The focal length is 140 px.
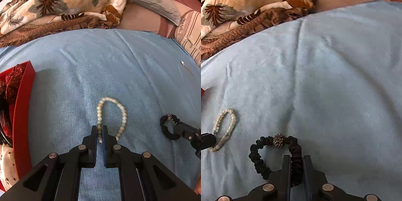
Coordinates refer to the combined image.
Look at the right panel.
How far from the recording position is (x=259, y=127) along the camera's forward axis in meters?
0.17

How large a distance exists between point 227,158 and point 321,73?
0.16m

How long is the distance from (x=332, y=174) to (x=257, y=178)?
0.08 meters

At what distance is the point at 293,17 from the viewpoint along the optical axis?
376mm

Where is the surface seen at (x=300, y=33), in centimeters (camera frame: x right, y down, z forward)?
(0.0, -14.4, 28.4)

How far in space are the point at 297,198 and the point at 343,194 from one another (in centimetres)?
5.5

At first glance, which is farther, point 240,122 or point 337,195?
point 240,122

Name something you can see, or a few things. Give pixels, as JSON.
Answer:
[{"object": "black beaded bracelet", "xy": [259, 159]}]

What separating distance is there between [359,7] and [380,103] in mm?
327

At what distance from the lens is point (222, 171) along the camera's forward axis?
14.1cm

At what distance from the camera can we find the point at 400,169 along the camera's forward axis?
0.281 ft

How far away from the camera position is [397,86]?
134 mm

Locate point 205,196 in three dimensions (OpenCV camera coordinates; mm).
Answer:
(-122, 117, 121)

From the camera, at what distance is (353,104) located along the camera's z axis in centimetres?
14.1

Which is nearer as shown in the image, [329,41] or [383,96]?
[383,96]

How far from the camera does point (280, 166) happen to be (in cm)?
12.6

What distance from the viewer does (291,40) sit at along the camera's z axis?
0.899 feet

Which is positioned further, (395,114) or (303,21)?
(303,21)
